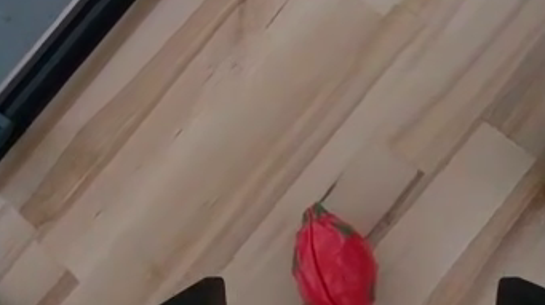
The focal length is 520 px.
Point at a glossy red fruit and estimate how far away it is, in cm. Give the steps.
Location: (334, 261)
Endpoints: (294, 263), (375, 272)
Span in the image = √((375 − 294)² + (272 − 263)²) = 81 px
Real span ≈ 4.7 cm
Depth = focal length × real span / span in the image = 520 × 4.7 / 81 = 30.2 cm
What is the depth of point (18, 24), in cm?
134.2
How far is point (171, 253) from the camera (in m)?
0.347
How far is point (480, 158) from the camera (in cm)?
33.3
